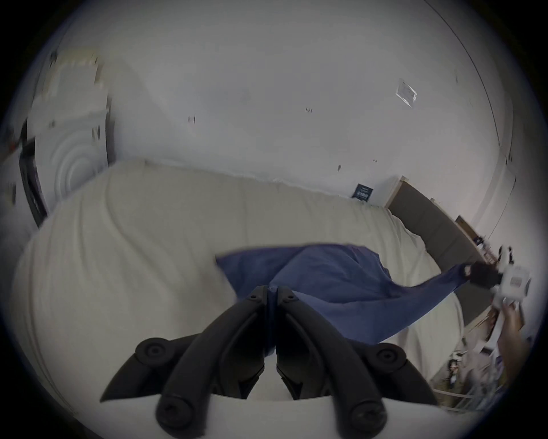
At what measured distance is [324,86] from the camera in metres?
0.698

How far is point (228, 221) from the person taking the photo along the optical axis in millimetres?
504

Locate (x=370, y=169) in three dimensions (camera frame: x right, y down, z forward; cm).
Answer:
(72.0, -38.1, 104.6)

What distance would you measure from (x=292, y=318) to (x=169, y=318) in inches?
11.44

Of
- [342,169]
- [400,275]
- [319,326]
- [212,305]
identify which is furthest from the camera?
[342,169]

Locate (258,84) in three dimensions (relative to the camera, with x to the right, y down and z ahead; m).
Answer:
(-0.084, -0.734, 0.672)

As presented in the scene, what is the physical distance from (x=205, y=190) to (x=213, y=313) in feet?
1.605

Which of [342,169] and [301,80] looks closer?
[301,80]

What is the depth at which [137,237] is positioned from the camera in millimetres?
330

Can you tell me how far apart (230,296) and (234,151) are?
818mm

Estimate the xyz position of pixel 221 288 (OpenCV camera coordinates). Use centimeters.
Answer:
(-11.3, 14.6, 31.8)

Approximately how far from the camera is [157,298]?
0.244m

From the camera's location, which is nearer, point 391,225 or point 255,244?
point 255,244

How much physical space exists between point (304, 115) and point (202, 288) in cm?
95.8

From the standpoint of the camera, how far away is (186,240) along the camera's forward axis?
387 mm

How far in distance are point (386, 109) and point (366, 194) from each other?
2.257ft

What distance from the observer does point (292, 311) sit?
7.5 centimetres

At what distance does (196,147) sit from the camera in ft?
2.723

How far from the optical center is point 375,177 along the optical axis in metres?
1.089

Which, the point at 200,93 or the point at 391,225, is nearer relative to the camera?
the point at 200,93

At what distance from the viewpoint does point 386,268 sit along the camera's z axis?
52.7 cm

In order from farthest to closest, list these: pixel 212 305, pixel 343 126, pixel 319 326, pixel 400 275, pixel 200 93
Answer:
pixel 343 126, pixel 200 93, pixel 400 275, pixel 212 305, pixel 319 326

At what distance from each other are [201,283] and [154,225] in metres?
0.239
